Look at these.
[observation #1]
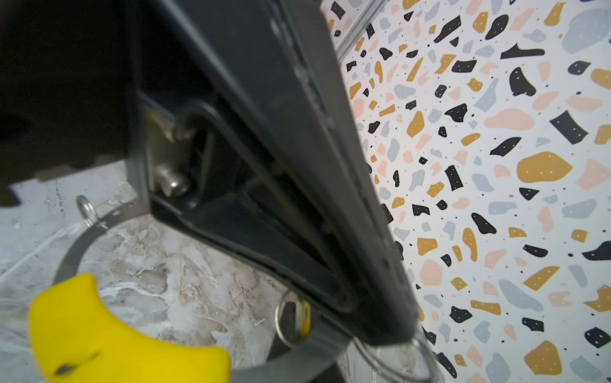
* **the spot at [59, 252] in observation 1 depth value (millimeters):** 232
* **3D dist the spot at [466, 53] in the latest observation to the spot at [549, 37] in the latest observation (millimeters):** 126
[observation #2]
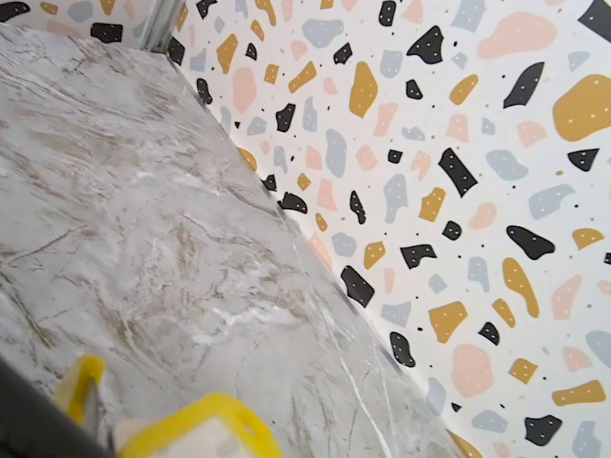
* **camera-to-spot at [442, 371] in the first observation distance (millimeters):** 507
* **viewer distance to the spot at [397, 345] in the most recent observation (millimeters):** 641
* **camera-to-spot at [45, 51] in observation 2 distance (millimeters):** 614
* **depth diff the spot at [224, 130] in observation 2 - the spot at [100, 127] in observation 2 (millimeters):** 220
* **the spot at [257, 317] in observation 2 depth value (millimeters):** 510
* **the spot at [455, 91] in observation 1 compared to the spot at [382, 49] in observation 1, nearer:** spot at [455, 91] in observation 1
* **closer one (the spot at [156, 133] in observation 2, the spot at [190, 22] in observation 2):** spot at [156, 133] in observation 2
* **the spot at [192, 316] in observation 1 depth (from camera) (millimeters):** 273
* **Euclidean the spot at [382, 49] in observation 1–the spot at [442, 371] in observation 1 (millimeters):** 817
